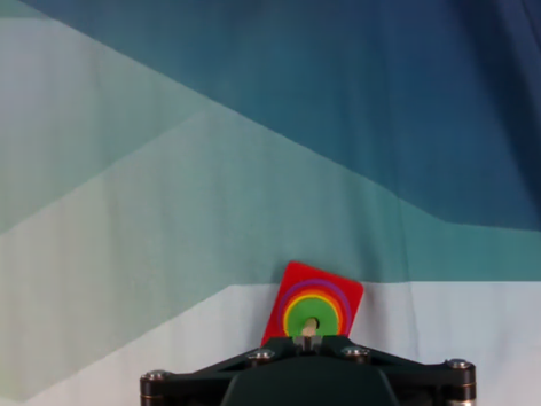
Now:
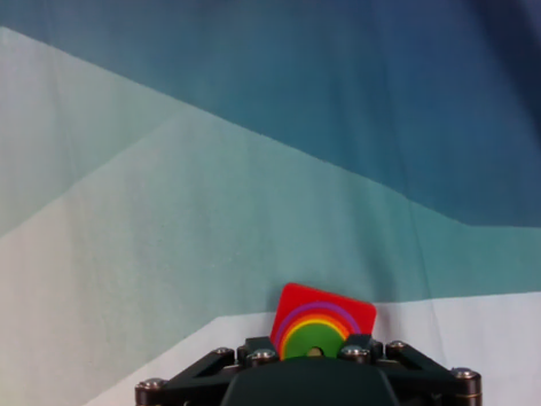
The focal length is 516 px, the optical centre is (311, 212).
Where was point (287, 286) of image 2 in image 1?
[289, 263]
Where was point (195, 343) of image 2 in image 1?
[209, 306]
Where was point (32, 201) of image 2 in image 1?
[73, 176]
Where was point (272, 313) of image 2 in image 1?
[276, 285]
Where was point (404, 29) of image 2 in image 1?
[405, 47]
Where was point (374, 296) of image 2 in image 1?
[362, 275]
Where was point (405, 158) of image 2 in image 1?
[397, 161]
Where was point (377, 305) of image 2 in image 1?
[364, 284]
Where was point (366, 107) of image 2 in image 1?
[367, 114]
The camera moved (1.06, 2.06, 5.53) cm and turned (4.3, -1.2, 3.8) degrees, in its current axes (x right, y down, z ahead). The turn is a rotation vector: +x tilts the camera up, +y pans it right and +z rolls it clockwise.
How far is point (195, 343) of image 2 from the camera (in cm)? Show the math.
Match in image 1: (209, 306)
Lens distortion: small
Corrected for the turn = (209, 306) rotated by (-4.3, 1.2, -3.8) degrees = (226, 353)
Parallax in x = 226 - 195 = 31 px
Pixels from centre = 226 - 311 = -85 px
Depth = (focal length × move right - pixels from centre × move ahead) / parallax = (516 × 1.06 - (-85) × 5.53) / 31 = (546.96 - (-470.05)) / 31 = 1017.01 / 31 = 32.8 cm
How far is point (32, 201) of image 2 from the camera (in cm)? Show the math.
Match in image 1: (73, 176)
Lens distortion: small
Corrected for the turn = (73, 176) rotated by (-4.3, 1.2, -3.8) degrees = (86, 230)
Parallax in x = 86 - 32 = 54 px
Pixels from centre = 86 - 311 = -225 px
Depth = (focal length × move right - pixels from centre × move ahead) / parallax = (516 × 1.06 - (-225) × 5.53) / 54 = (546.96 - (-1244.25)) / 54 = 1791.21 / 54 = 33.2 cm
